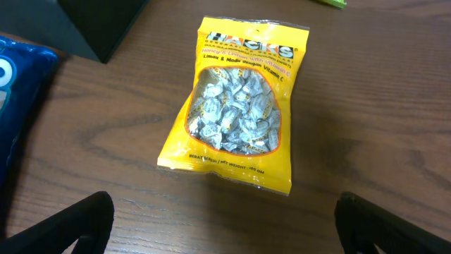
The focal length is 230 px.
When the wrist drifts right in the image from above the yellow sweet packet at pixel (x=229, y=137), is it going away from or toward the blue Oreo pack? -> away from
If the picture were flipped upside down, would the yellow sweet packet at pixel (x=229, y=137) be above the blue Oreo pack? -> yes
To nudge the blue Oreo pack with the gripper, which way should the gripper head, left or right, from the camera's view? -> left
